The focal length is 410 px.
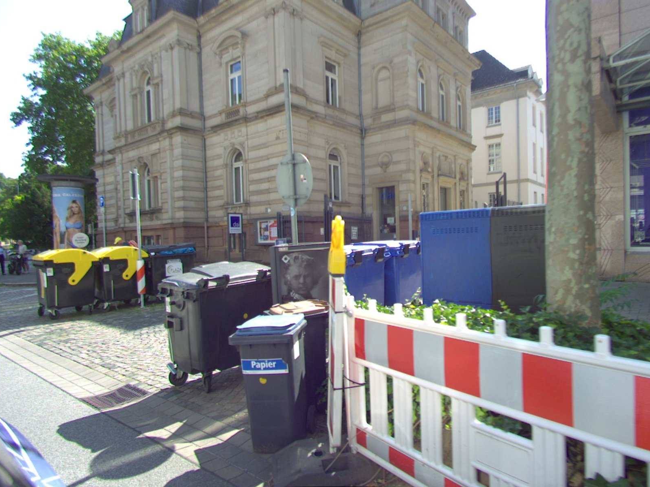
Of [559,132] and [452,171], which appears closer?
[559,132]

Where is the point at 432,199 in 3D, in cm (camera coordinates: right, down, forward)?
(574, -230, 2150)

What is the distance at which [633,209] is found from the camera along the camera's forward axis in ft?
29.3

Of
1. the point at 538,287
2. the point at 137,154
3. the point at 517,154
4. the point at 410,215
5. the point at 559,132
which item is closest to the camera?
the point at 559,132

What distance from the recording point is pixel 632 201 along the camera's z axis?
8.87 metres

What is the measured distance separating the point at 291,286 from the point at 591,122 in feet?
9.81

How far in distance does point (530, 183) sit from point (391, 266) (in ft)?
119

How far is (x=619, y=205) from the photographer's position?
8.75 metres

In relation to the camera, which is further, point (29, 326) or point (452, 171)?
point (452, 171)

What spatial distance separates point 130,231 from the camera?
76.7ft

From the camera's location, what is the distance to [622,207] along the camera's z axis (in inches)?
343

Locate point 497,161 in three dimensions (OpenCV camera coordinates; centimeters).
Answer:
(1687, -780, 3889)

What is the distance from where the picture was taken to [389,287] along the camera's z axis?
22.1ft

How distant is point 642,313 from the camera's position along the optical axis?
19.0ft

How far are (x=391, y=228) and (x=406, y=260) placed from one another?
56.2 feet

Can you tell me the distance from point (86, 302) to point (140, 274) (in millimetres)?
1200

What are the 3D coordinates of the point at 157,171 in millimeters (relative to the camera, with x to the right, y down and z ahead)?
(-8761, -3688, 21521)

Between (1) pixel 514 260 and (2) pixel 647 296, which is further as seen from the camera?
(2) pixel 647 296

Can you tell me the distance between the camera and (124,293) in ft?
31.0

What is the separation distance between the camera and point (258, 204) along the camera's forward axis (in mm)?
18570

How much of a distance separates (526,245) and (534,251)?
0.13 metres

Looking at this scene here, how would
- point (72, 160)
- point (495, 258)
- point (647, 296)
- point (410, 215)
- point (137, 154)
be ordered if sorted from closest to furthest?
point (495, 258) < point (647, 296) < point (410, 215) < point (137, 154) < point (72, 160)

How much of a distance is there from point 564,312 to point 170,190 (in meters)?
19.5
